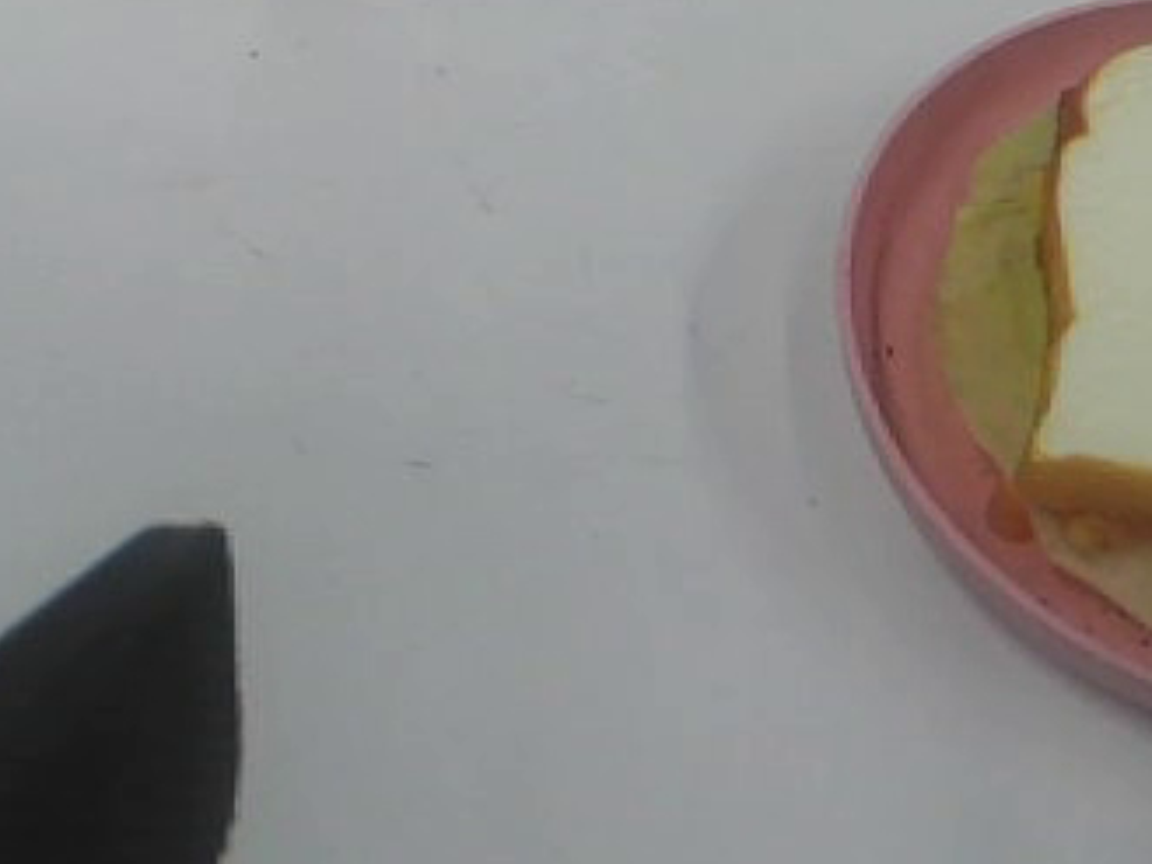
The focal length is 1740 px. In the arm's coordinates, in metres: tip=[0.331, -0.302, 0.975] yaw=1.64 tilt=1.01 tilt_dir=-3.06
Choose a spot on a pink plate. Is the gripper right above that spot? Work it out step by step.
Pink plate: at (915, 400)
Going straight down, the gripper lands: below the picture
Error right in the picture ~ 0.045 m
Error up in the picture ~ 0.158 m
Picture right, in the arm's axes = (cos(yaw), sin(yaw)) = (cos(1.64), sin(1.64)) = (-0.069, 0.998)
Picture up, in the arm's axes = (-sin(yaw), cos(yaw)) = (-0.998, -0.069)
Move = error right * picture right + error up * picture up = 0.045 * (-0.069, 0.998) + 0.158 * (-0.998, -0.069) = (-0.161, 0.034) m
New position = tip + move = (0.331, -0.302) + (-0.161, 0.034) = (0.170, -0.268) m
Length of the move = sqrt((-0.161)**2 + 0.034**2) = 0.165 m
Lined up (within 0.02 m)? 0.165 >= 0.02, so no
